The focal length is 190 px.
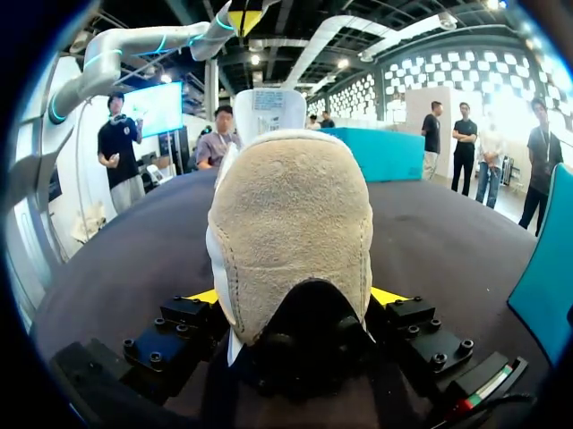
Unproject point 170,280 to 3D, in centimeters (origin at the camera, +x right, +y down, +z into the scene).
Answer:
(-13.4, 6.3, 15.6)

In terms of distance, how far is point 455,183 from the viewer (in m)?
2.297

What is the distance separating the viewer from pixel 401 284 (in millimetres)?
144

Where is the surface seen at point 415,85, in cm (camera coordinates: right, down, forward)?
(345.2, -397.2, 367.8)

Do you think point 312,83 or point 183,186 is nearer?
point 183,186

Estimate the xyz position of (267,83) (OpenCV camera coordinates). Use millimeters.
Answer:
(-1307, -5643, 6237)

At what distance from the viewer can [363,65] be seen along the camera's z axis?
4426 millimetres

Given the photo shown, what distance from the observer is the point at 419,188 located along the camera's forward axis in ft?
1.355

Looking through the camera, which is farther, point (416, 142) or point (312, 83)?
point (312, 83)

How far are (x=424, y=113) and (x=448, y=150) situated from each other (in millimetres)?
1330

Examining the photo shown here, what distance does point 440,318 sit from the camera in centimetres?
10.1

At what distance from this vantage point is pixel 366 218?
0.240 ft

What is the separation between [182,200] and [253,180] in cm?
44.5

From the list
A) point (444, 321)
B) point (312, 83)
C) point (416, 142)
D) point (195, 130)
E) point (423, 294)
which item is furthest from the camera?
point (312, 83)

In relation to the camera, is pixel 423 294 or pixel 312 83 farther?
pixel 312 83

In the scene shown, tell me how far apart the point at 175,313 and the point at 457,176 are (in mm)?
3481

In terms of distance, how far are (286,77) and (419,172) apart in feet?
24.898

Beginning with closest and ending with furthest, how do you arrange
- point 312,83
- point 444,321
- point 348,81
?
point 444,321, point 348,81, point 312,83

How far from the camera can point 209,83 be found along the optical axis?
14.086 ft

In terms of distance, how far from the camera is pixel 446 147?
11.113 feet

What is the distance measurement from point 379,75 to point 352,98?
1.482 m

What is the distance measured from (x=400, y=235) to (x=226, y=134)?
1863 millimetres

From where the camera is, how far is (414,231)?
226 millimetres
